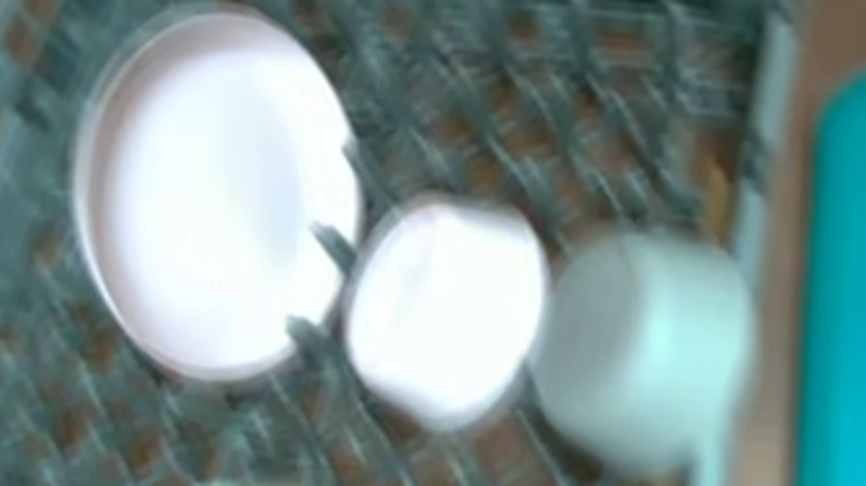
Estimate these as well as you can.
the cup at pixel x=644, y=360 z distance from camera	35.2 centimetres
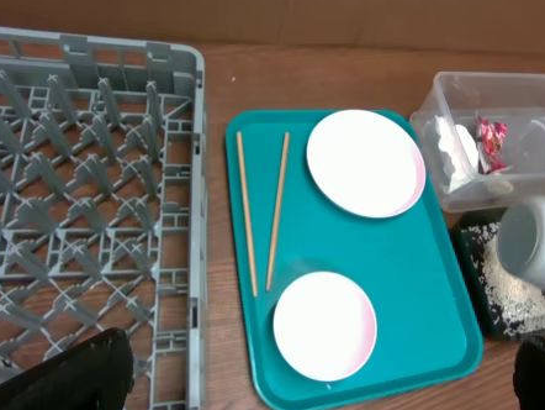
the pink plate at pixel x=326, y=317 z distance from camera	47.7 centimetres
